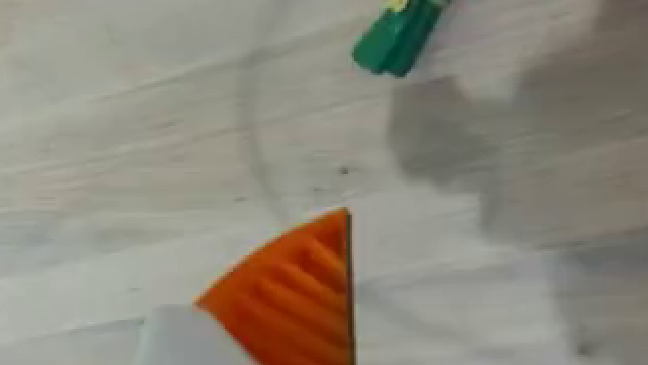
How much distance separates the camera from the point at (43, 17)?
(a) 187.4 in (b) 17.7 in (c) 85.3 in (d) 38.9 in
b
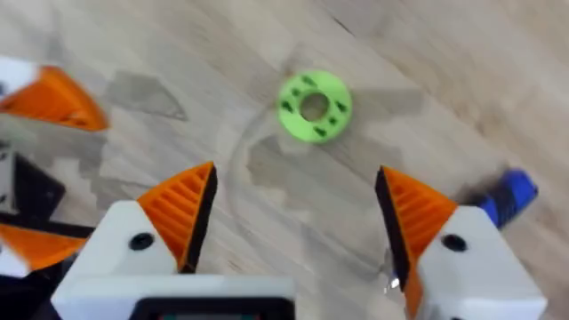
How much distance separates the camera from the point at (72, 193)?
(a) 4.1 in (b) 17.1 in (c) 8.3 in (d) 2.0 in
b
